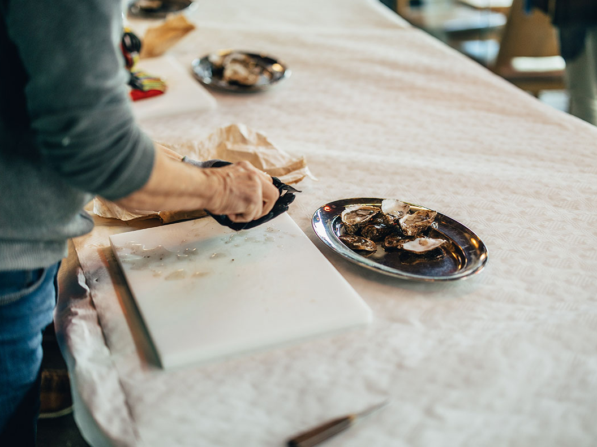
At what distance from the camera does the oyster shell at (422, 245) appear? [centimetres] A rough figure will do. about 121 centimetres
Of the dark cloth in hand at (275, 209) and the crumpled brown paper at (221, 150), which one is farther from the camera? the crumpled brown paper
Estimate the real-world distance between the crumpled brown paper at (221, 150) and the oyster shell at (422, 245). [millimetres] about 460 millimetres
